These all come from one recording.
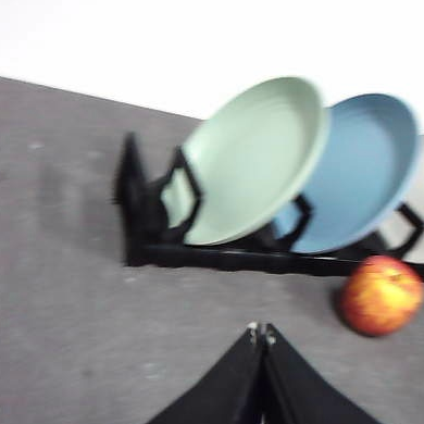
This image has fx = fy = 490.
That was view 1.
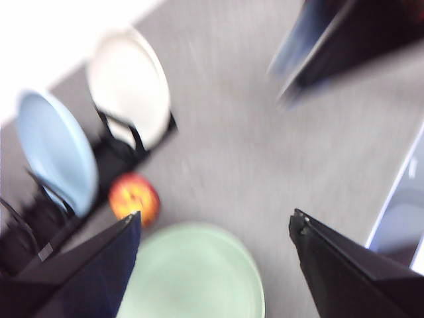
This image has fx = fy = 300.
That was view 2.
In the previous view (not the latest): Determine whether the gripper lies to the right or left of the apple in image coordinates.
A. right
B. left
B.

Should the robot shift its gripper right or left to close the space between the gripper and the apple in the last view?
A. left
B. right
A.

